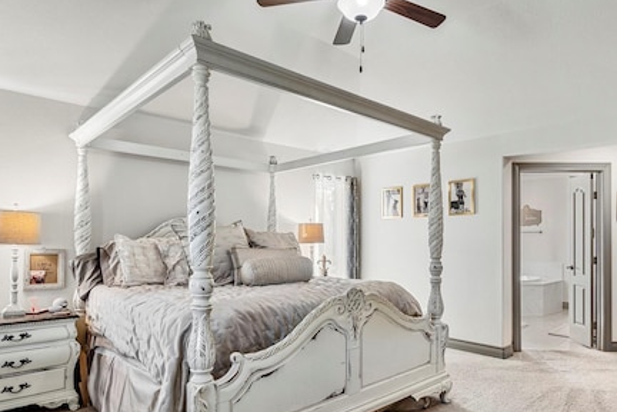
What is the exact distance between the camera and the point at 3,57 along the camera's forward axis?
10.8 ft

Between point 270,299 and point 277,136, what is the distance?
120 inches

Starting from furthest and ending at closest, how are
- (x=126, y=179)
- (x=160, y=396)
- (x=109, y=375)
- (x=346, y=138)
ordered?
(x=346, y=138) → (x=126, y=179) → (x=109, y=375) → (x=160, y=396)

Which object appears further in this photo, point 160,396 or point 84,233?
point 84,233

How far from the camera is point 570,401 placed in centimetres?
292

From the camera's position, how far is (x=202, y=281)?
1882 mm

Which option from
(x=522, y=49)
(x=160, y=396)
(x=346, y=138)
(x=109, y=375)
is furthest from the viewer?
(x=346, y=138)

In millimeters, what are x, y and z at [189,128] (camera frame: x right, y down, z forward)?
(-1217, -794, 4521)

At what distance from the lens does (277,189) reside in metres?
5.15

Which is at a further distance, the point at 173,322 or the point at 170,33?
the point at 170,33

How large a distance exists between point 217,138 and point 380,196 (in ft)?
7.13

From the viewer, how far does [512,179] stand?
4.31 meters

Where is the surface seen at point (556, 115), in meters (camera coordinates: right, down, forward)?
(2.32, -0.84, 3.77)

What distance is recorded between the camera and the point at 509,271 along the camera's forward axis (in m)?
4.18

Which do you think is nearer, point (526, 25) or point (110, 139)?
point (526, 25)

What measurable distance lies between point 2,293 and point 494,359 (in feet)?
14.4

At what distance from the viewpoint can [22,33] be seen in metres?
3.16

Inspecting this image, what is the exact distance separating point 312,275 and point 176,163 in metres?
1.86

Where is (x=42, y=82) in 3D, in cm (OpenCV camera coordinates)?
(-208, -96, 355)

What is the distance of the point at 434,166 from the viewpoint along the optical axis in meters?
3.15

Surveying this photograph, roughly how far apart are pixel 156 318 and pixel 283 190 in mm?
3105

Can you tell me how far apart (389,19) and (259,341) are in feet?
9.22

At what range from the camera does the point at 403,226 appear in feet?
17.0
